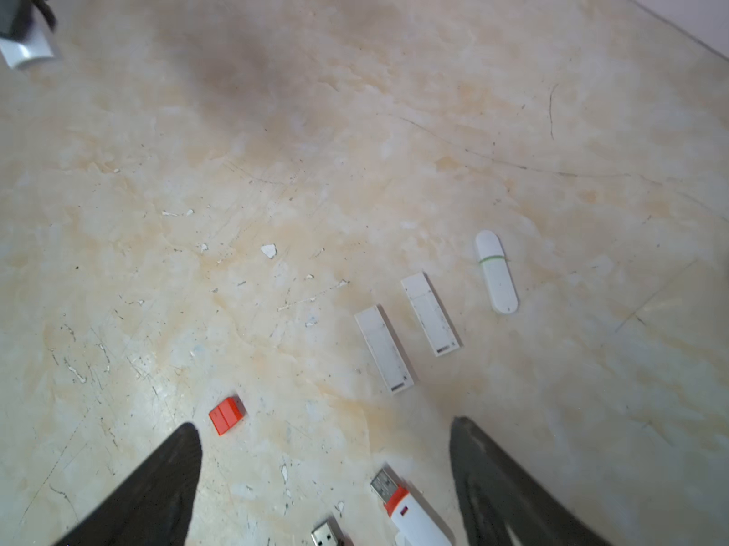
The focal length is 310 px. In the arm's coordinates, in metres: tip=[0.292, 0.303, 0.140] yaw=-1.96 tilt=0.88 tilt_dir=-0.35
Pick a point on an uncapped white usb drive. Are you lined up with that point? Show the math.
Uncapped white usb drive: at (410, 512)
Where the gripper would land if lowered vertically: (332, 421)
Error right in the picture: about 0.046 m
Error up in the picture: about -0.046 m
Picture right, in the arm's axes = (cos(yaw), sin(yaw)) = (cos(-1.96), sin(-1.96)) = (-0.379, -0.925)
Picture up, in the arm's axes = (-sin(yaw), cos(yaw)) = (0.925, -0.379)
Move = error right * picture right + error up * picture up = 0.046 * (-0.379, -0.925) + (-0.046) * (0.925, -0.379) = (-0.060, -0.025) m
Target = tip + move = (0.292, 0.303) + (-0.060, -0.025) = (0.232, 0.278) m
Distance to move = sqrt((-0.060)^2 + (-0.025)^2) = 0.065 m
Lined up (within 0.02 m)? 0.065 >= 0.02, so no
